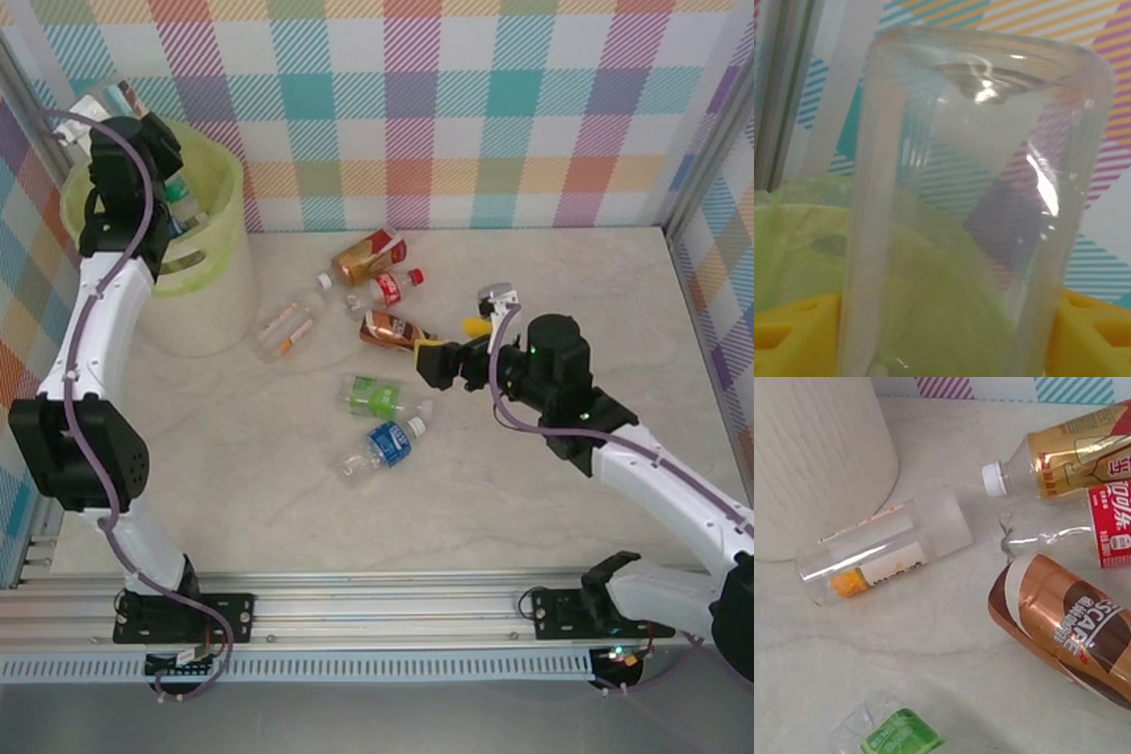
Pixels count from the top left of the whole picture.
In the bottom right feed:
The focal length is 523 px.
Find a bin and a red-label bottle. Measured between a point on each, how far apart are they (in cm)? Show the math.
Bin: at (767, 412), depth ≈ 43.5 cm
Red-label bottle: at (1127, 526), depth ≈ 35.3 cm
Offset across the image ≈ 27.7 cm
Depth offset = 43.5 - 35.3 = 8.2 cm
Total distance = sqrt(offset across the image^2 + depth offset^2) = sqrt(27.7^2 + 8.2^2) = 28.9 cm
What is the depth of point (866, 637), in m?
0.443
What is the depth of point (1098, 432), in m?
0.414
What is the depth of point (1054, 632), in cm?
31.8
